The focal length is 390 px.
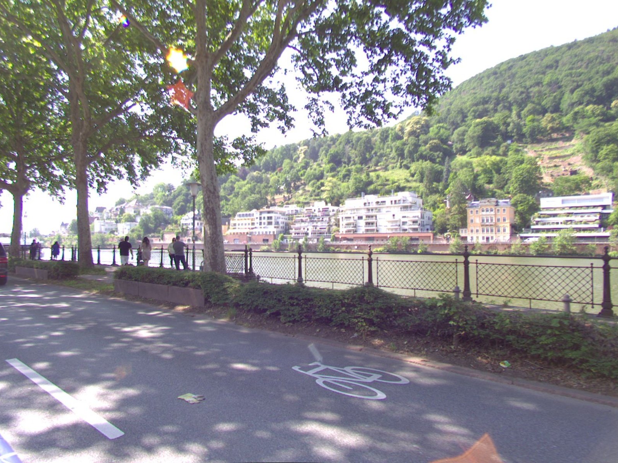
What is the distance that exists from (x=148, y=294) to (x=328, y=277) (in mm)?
5098

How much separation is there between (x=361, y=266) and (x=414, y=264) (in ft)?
5.14

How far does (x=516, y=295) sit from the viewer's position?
858 centimetres

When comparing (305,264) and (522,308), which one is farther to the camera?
(305,264)

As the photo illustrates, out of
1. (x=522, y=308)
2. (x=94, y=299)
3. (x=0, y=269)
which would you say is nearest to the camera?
(x=522, y=308)

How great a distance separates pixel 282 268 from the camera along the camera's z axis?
12610mm

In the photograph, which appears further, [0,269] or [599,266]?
[0,269]

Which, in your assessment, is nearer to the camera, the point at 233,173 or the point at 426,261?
the point at 426,261

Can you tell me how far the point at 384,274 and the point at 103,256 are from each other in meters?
21.2

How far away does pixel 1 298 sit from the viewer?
10.1 metres

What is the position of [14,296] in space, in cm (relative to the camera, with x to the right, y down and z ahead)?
(-857, 184, 1065)

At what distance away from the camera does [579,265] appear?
7897 millimetres

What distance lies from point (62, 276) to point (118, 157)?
18.2m

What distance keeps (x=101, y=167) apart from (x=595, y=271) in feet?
101

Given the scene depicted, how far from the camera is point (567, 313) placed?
7.88 m

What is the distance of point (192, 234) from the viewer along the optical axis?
14.8 metres

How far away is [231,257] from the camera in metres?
14.2

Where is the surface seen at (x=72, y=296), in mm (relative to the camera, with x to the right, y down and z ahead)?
(-6868, 1849, 10760)

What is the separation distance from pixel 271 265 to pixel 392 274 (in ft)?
14.3

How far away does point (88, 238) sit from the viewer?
18035 mm

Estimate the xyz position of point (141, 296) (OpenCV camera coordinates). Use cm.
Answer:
(-459, 174, 1027)

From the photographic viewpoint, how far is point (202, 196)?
38.3ft

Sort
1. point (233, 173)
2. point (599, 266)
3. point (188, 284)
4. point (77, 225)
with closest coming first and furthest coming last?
point (599, 266) → point (188, 284) → point (77, 225) → point (233, 173)
